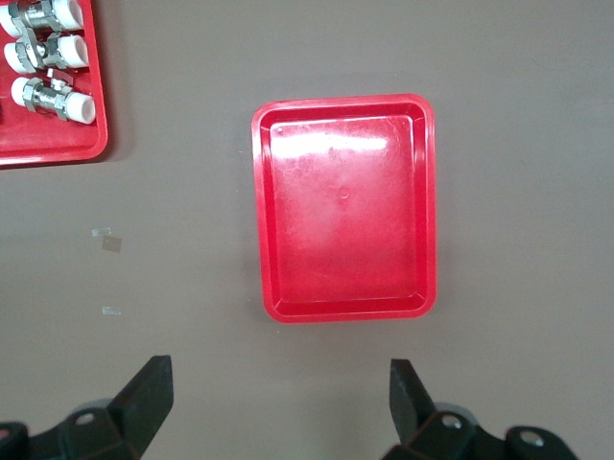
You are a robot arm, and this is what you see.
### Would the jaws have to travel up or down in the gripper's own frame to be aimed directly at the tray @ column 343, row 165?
up

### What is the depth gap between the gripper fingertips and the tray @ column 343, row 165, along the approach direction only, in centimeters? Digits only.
41.8

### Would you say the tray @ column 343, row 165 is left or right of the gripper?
right

